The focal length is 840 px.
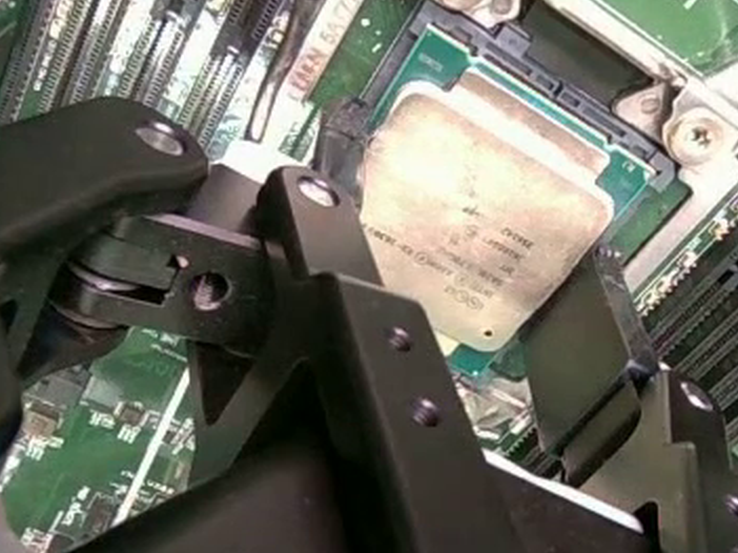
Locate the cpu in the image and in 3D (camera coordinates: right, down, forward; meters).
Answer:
(486, 217), at (0.020, -0.010, 0.144)

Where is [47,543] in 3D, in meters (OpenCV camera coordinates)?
(-0.082, 0.068, 0.209)

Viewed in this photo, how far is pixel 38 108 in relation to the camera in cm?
14.3

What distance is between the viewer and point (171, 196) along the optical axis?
10.8 cm

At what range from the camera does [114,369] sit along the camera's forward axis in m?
0.178

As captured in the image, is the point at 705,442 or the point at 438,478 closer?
the point at 438,478

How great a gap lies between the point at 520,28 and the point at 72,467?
0.139 m

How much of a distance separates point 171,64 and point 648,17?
0.076 meters

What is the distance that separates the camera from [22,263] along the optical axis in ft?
0.280

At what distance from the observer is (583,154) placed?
139mm

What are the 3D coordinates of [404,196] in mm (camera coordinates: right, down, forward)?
(6, -13, 143)

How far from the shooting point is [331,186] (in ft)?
0.406

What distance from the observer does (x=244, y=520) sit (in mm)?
69

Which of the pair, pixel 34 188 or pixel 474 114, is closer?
pixel 34 188

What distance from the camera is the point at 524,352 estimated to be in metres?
0.159

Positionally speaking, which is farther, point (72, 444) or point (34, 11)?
point (72, 444)

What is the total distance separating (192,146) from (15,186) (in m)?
0.030
